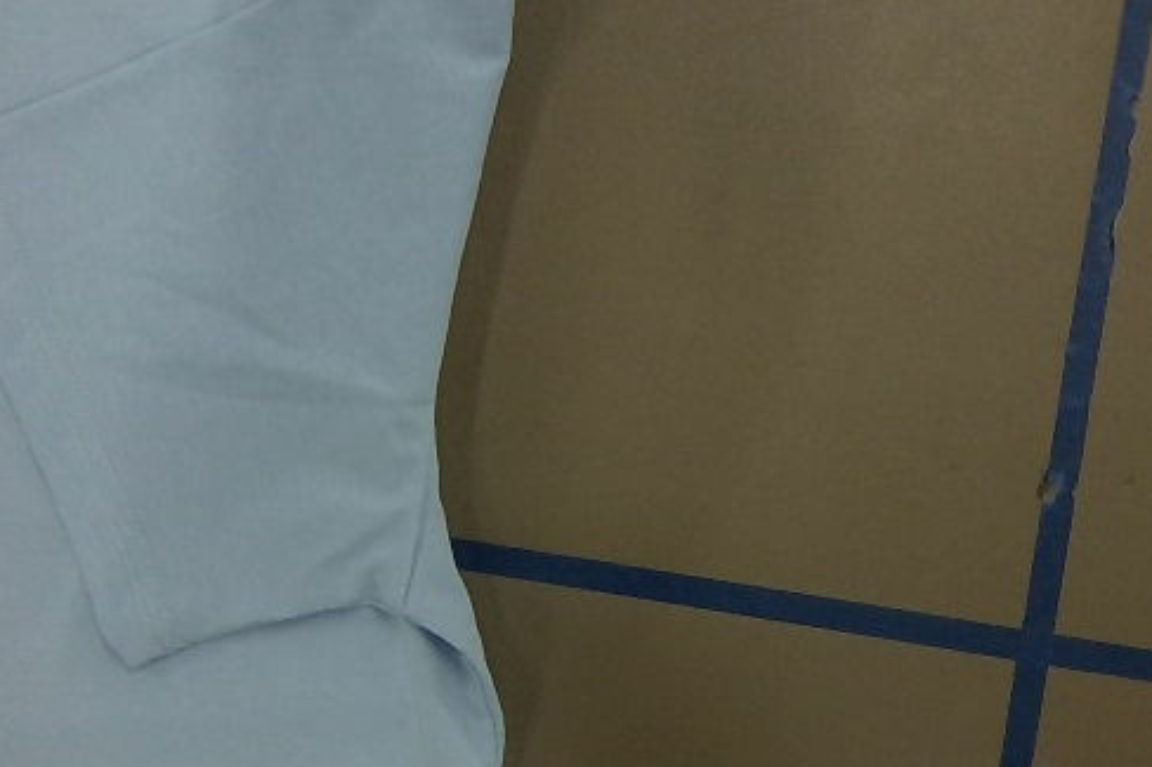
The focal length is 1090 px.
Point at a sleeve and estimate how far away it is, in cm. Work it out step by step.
Pixel: (206, 237)
Opposite edges: (218, 21), (422, 524)
Span in the image = √((422 − 218)² + (524 − 21)²) = 543 px
Actual span ≈ 17.6 cm
Distance = focal length × actual span / span in the image = 1090 × 17.6 / 543 = 35.3 cm
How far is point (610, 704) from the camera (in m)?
0.346
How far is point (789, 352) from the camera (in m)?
0.347
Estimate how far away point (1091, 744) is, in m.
0.342
